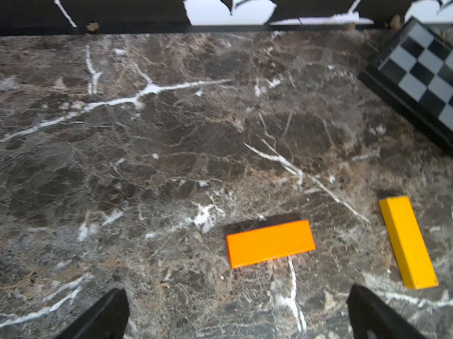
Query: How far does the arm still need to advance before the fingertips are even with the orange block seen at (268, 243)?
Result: 110 millimetres
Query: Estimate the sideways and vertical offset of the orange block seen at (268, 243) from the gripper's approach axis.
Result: right 34 millimetres, then down 79 millimetres
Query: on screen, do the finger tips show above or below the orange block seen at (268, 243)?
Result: below
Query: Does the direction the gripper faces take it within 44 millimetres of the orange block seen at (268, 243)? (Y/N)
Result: N
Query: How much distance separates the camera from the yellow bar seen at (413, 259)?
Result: 245 millimetres
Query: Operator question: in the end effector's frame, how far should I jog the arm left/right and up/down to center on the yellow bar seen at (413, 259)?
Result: right 192 millimetres, then down 105 millimetres
